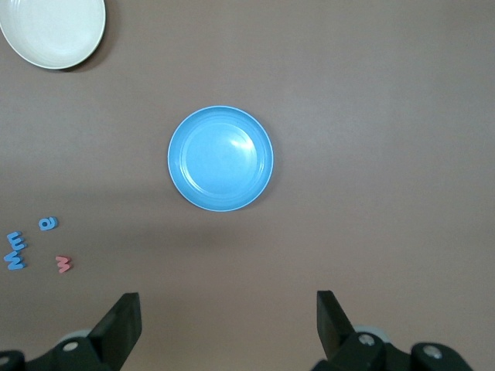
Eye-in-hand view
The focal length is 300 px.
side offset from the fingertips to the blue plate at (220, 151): left by 4.0 cm
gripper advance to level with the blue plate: 42.6 cm
